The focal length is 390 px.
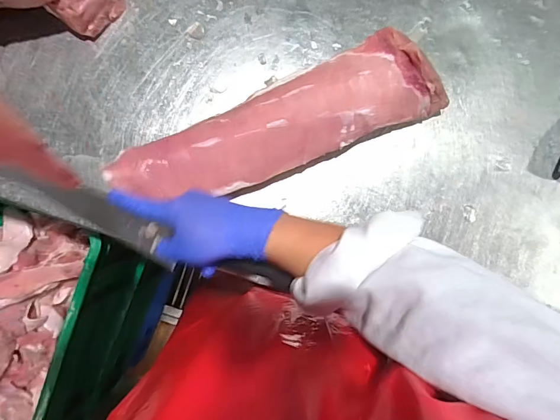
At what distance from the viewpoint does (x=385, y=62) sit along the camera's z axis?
498mm

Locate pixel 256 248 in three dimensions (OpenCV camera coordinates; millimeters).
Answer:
(-21, 35, 356)

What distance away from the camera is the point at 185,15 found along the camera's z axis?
0.548 meters

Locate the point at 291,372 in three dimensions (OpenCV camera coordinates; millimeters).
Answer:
(9, 123, 296)

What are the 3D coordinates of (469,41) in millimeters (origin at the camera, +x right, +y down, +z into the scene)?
(276, -245, 567)

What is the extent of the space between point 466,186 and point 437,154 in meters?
0.062

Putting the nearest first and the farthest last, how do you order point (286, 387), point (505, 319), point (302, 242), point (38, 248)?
point (505, 319), point (286, 387), point (302, 242), point (38, 248)

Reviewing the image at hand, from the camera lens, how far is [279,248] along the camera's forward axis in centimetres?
34.8

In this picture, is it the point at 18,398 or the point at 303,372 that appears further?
the point at 18,398

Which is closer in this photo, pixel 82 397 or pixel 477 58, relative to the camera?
pixel 477 58

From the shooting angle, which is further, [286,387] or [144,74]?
[144,74]

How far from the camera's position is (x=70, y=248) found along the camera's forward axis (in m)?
0.802

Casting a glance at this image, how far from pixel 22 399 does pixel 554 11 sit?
118.6cm

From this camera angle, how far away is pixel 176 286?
54.29 inches

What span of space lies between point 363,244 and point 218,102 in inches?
12.93

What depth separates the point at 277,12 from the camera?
554 mm

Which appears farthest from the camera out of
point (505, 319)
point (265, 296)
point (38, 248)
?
point (38, 248)

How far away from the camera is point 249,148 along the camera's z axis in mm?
483

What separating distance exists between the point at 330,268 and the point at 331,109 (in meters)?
0.245

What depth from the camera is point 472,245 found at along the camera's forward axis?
0.549 m

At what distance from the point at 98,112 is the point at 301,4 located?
323 mm

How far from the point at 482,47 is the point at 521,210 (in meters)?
0.243

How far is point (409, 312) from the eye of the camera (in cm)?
28.5
